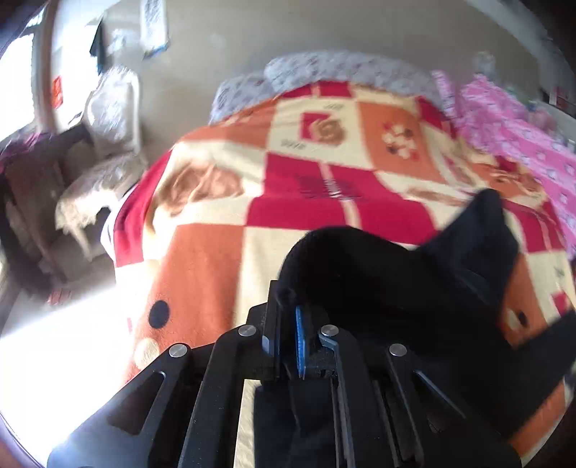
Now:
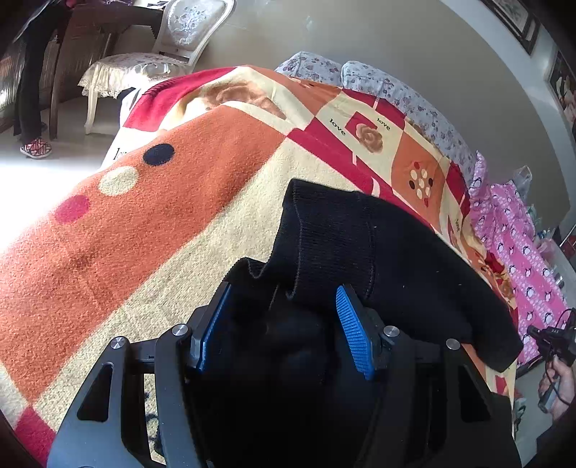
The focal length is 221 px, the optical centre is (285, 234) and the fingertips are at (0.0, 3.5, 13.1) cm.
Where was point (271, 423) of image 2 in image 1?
out of view
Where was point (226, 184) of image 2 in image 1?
[221, 313]
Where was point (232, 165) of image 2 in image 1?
[216, 288]
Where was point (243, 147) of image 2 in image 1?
[216, 264]
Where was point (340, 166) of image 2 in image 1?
[305, 221]
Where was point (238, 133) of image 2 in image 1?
[205, 251]
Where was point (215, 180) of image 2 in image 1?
[211, 312]
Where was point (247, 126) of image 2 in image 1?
[208, 238]
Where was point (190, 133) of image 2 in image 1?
[167, 276]
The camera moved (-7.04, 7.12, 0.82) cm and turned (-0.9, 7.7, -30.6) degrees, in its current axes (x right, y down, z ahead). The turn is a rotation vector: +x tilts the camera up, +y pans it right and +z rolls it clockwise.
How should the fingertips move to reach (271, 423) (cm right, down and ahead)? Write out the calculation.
Same point in image 1: out of view, so can't triangulate
Depth ≈ 8.2 cm
Right of the camera ≈ -0.7 cm
Down from the camera ≈ 9.7 cm
Offset = (right, down, depth) − fingertips = (-0.7, 9.7, 8.2) − (0.0, 3.5, 13.1) = (-0.7, 6.2, -4.9) cm
Is that point where the fingertips would close? no
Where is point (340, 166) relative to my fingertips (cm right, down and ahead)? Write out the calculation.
Same point in image 1: (305, 221)
Lens distortion: small
Corrected for the turn = (305, 221) rotated by (0.9, -7.7, 30.6) degrees = (281, 222)
Disparity in x = 281 − 340 = -59 px
Pixels from centre = 281 − 285 = -4 px
Depth = (focal length × move right − pixels from centre × move ahead) ÷ disparity = (221 × (-7.04) − (-4) × 0.82) ÷ (-59) = (-1555.84 − (-3.28)) ÷ (-59) = -1552.56 ÷ (-59) = 26.3 cm
Right of the camera ≈ 7.0 cm
Down from the camera ≈ -8.5 cm
Offset = (right, down, depth) − fingertips = (7.0, -8.5, 26.3) − (0.0, 3.5, 13.1) = (7.0, -12.0, 13.2) cm
Is that point where the fingertips would close? no
